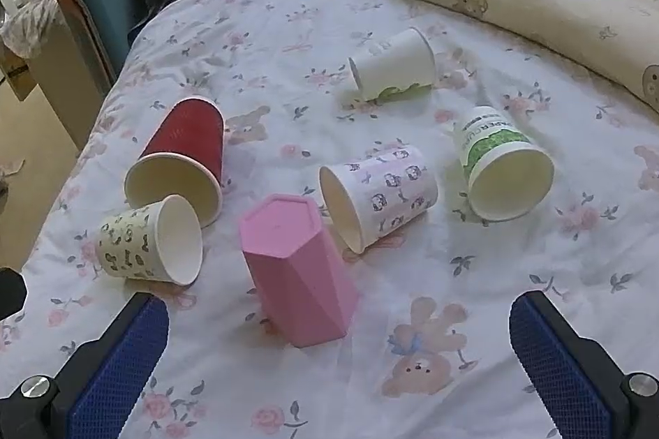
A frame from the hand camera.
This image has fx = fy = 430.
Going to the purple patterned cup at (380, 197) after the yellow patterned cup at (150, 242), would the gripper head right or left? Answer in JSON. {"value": "right"}
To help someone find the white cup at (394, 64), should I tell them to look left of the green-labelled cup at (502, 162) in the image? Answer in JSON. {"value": "yes"}
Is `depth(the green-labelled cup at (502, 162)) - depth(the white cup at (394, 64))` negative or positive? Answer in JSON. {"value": "negative"}
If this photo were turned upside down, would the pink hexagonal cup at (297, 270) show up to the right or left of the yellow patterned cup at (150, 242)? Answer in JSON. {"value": "left"}
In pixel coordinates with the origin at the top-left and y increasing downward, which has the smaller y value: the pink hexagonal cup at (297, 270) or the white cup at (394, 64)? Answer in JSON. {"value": "the white cup"}
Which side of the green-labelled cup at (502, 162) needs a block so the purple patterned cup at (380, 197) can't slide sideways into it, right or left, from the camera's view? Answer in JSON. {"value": "left"}
